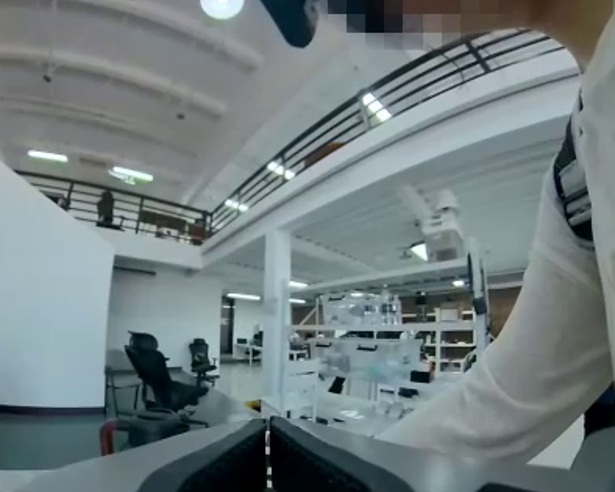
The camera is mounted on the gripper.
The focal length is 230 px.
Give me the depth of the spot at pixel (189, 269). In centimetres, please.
About 479.1 centimetres.

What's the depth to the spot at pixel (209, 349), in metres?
Close to 4.908 metres.

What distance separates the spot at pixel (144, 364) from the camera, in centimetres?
154.2 centimetres from the camera.

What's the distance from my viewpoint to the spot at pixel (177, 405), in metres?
Roughly 1.599 metres from the viewpoint.

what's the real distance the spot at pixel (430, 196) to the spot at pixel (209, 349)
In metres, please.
Close to 5.300 metres.

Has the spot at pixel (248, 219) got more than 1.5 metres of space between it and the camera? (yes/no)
Yes.

